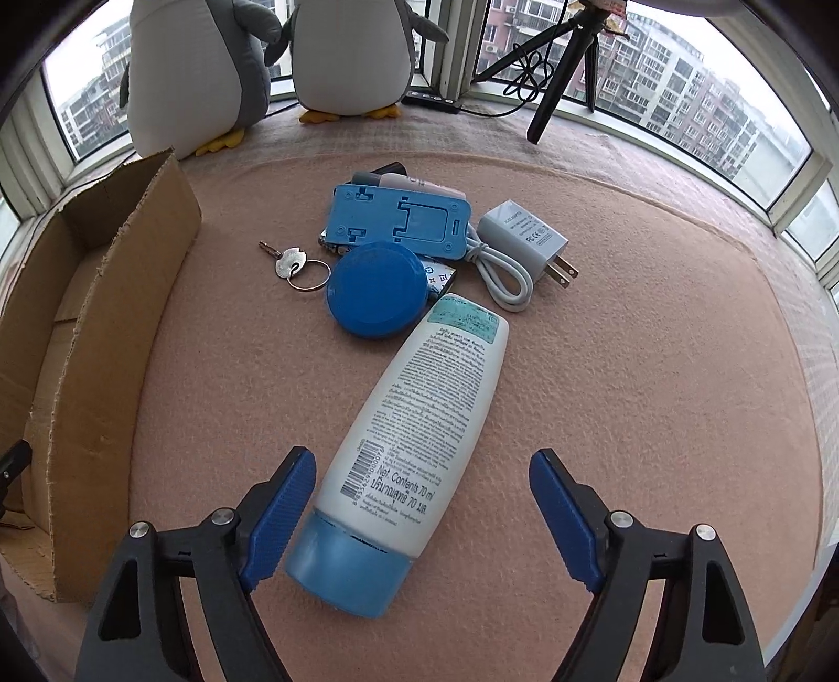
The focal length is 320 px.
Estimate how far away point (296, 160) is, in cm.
21.5
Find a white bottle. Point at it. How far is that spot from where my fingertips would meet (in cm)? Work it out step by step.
Where the fingertips would meet: at (423, 453), depth ≈ 12.9 cm
White bottle: at (391, 479), depth ≈ 10.5 cm
Forward = object depth − fingertip depth = 10.5 − 12.9 = -2.4 cm
Right of the fingertips ≈ -1.1 cm
Down from the fingertips ≈ 0.3 cm
Total distance = √(forward² + right² + down²) = √((-2.4)² + (-1.1)² + 0.3²) = 2.7 cm
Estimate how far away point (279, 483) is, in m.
0.085
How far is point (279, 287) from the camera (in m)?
0.164
